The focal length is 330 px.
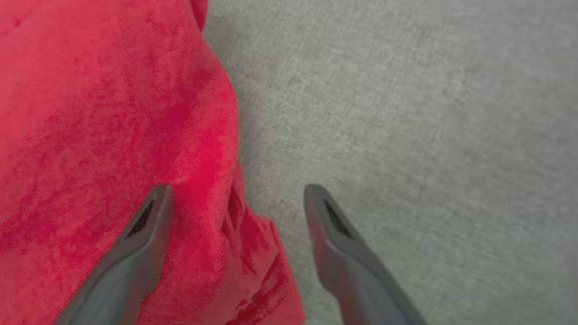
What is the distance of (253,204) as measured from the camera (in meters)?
0.137

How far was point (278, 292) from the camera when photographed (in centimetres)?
12.8

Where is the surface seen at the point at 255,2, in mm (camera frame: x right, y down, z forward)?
(-16, -76, 157)

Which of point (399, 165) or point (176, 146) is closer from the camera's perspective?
point (176, 146)

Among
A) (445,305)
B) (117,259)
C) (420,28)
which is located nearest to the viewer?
(117,259)

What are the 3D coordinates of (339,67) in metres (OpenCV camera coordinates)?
(0.021, -0.042, 0.150)

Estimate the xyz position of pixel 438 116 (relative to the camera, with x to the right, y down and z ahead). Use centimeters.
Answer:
(6.0, -1.9, 14.6)

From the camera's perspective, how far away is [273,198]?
0.138 m

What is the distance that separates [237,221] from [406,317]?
69 mm

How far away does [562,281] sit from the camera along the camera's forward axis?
13.4cm

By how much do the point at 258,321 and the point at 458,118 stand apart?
11.5cm

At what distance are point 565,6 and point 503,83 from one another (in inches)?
1.94

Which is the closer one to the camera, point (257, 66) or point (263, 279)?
point (263, 279)

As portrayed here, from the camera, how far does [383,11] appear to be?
0.156m

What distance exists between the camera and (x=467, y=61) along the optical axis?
152 millimetres

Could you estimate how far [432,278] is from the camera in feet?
0.437

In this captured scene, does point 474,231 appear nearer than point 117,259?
No

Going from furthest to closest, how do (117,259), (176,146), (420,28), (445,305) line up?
(420,28), (445,305), (176,146), (117,259)

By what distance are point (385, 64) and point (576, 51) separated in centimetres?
8.0

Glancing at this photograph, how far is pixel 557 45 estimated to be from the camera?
0.155 metres

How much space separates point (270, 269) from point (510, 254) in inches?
3.58

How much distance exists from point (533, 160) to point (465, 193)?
30 millimetres

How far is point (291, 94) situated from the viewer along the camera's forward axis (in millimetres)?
147
